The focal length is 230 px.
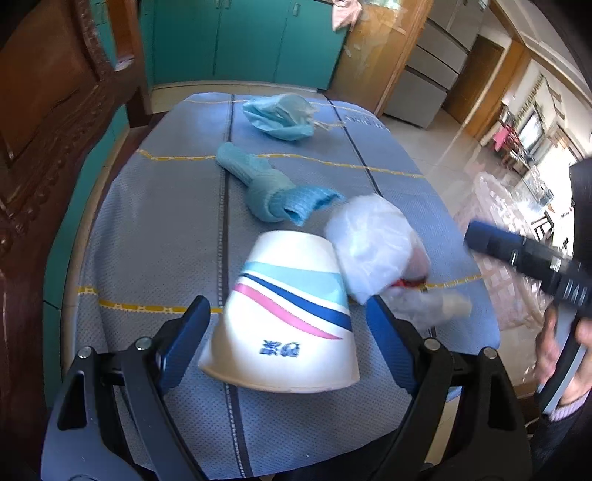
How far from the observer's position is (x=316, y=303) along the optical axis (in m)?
0.110

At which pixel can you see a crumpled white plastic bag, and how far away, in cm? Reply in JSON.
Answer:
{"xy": [374, 244], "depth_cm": 12.4}

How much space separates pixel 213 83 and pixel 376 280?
1.651m

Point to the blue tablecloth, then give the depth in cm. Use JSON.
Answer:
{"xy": [155, 229], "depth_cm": 16.0}

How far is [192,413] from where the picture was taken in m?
0.098

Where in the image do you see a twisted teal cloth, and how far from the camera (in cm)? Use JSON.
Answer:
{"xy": [266, 189], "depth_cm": 16.6}

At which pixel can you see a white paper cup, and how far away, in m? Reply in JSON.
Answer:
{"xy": [292, 318], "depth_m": 0.104}

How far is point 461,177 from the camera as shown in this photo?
145.1 cm

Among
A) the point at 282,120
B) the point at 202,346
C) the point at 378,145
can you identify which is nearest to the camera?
the point at 202,346

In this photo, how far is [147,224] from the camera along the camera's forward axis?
16.0 cm

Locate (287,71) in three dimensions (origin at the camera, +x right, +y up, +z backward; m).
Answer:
(0.004, 1.165, -1.278)

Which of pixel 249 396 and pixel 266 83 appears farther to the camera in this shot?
pixel 266 83

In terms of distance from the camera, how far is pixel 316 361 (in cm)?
9.6

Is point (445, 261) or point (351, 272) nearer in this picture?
point (351, 272)

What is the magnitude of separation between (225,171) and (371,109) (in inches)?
47.15

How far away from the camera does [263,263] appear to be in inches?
4.65

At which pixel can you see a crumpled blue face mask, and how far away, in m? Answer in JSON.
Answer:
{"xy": [281, 115], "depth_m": 0.230}

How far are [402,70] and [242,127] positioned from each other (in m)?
1.110

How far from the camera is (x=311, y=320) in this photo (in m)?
0.105

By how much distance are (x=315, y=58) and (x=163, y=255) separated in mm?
1680

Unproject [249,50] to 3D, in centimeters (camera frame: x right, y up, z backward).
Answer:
(-23.8, 121.5, -108.4)

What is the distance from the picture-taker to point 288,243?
0.401 feet
